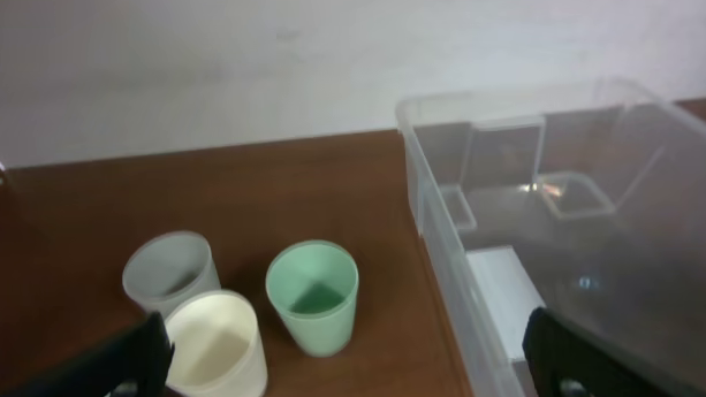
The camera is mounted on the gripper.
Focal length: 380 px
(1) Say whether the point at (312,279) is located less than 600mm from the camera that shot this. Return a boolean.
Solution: True
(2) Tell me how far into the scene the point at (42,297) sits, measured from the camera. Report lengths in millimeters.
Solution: Approximately 418mm
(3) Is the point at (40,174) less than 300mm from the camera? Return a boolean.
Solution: False
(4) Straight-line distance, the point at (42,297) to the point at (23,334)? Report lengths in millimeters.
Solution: Approximately 46mm
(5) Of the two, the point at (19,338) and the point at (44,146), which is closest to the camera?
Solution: The point at (19,338)
